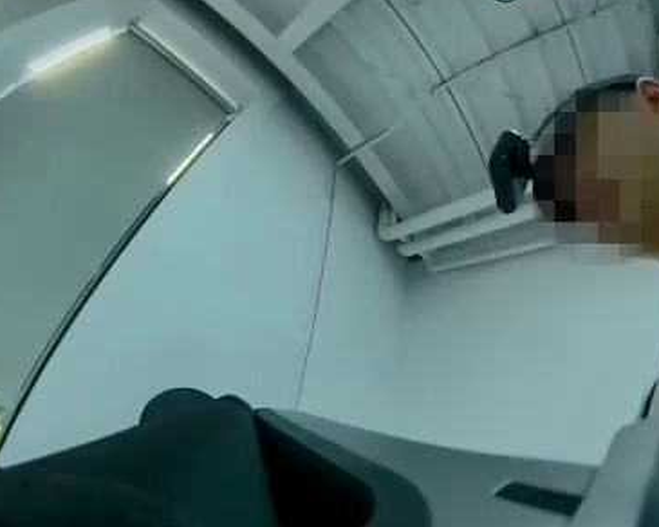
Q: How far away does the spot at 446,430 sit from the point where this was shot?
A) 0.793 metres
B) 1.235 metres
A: B
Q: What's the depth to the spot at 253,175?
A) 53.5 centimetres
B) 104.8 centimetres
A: B
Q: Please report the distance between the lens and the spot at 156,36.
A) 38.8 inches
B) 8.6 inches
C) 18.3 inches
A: A
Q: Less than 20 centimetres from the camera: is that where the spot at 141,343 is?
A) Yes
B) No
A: B
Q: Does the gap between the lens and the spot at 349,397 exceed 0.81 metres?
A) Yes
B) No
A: A
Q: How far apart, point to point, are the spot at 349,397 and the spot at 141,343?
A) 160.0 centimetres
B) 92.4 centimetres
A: B
